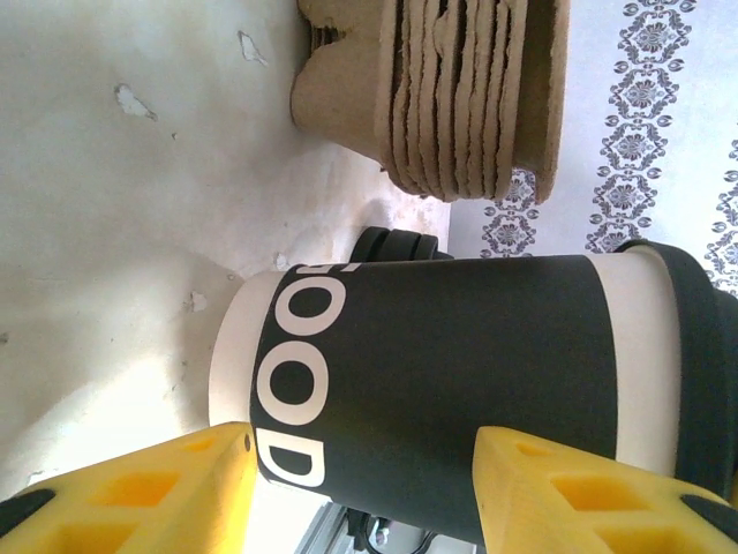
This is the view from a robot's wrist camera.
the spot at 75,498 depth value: 6.2 cm.
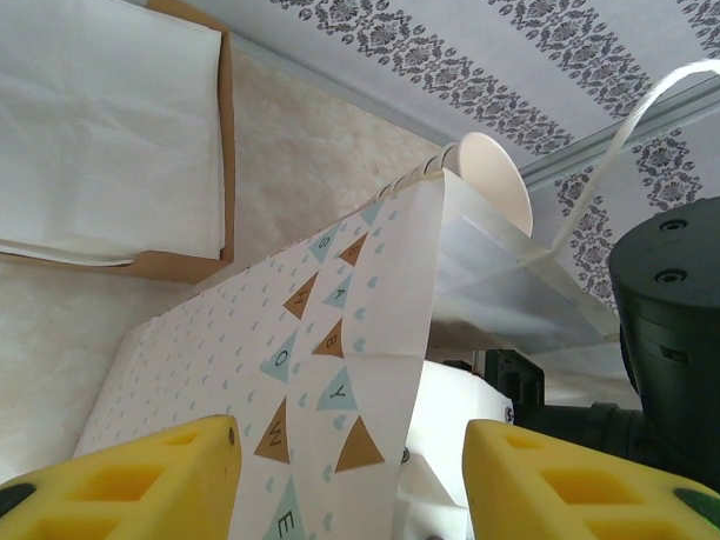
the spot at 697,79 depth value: 66.6 cm.
